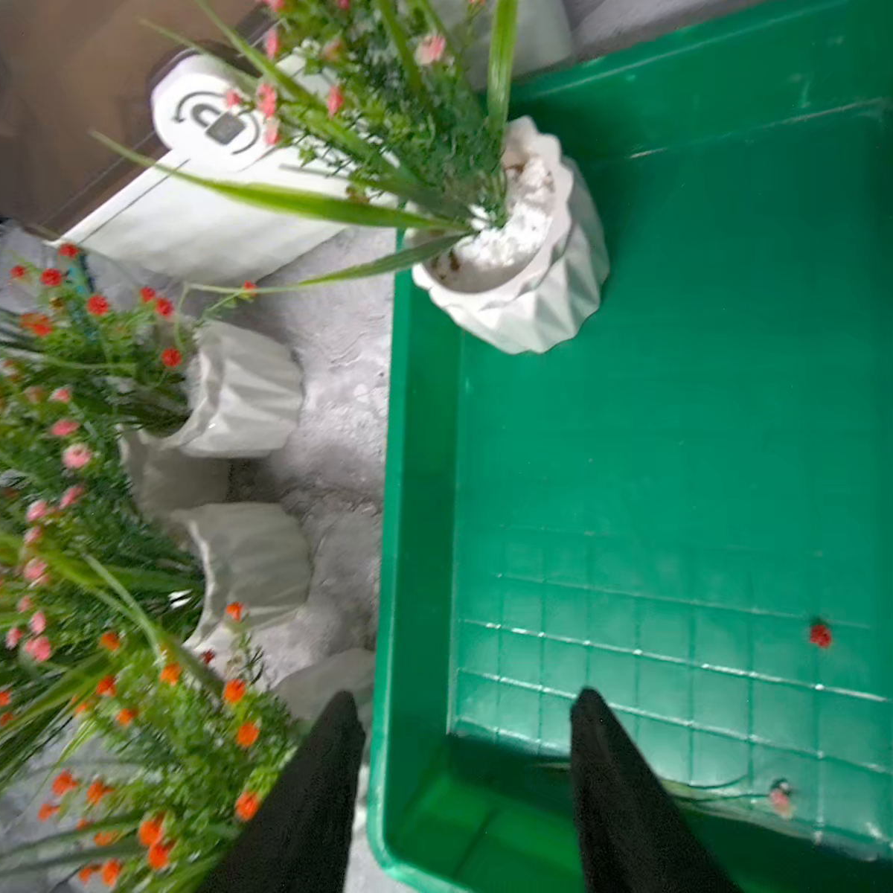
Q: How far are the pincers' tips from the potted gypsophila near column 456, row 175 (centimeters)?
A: I'd put it at 18.8 cm.
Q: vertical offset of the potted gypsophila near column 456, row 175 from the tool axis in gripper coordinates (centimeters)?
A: It's 8.6 cm up.
